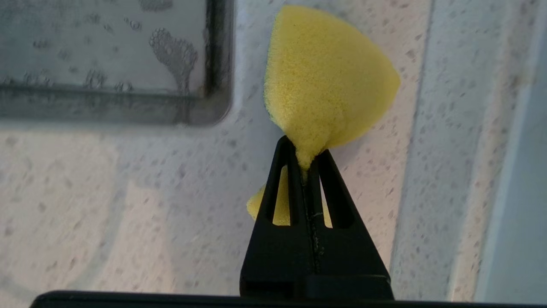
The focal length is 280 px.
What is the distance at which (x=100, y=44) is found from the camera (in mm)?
133

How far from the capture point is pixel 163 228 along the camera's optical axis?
142 millimetres

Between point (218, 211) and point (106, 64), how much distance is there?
92mm

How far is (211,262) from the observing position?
150 mm

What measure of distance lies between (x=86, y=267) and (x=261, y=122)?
4.51 inches

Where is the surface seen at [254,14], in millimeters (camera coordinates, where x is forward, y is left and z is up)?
(137, 10, 70)

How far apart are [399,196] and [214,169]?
0.354 ft

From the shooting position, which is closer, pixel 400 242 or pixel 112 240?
pixel 112 240

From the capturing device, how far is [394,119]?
155 mm

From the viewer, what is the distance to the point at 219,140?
0.145m

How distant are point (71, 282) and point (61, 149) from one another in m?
0.067

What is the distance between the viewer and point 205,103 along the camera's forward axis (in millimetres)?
145

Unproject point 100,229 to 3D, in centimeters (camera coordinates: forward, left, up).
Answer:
(13.6, 8.6, -3.7)

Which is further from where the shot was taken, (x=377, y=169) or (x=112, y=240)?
(x=377, y=169)

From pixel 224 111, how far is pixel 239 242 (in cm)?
7.2

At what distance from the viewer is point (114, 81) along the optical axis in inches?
5.37

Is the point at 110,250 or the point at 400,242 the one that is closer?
the point at 110,250

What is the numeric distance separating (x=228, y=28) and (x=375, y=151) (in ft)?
0.340

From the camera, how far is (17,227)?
0.423 feet

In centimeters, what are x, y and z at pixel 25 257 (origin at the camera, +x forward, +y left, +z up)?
(13.1, 11.9, -4.9)

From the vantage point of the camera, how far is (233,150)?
0.482 feet
